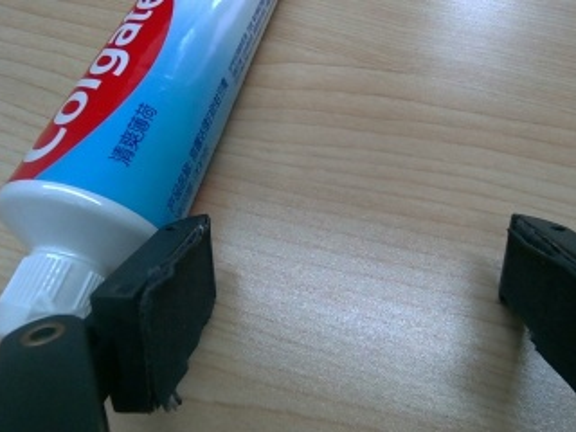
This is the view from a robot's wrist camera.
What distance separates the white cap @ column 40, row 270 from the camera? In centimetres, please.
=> Approximately 8.4 cm.
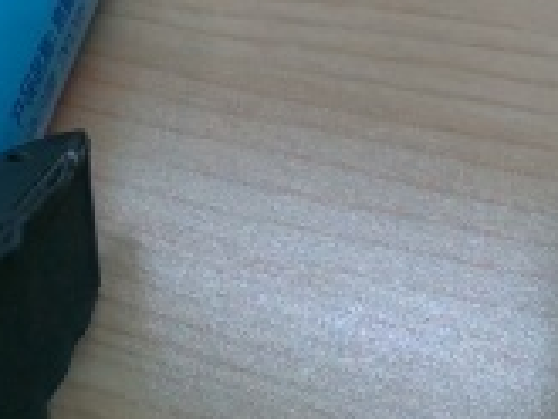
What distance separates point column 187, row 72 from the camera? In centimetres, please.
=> Approximately 12.2 cm.
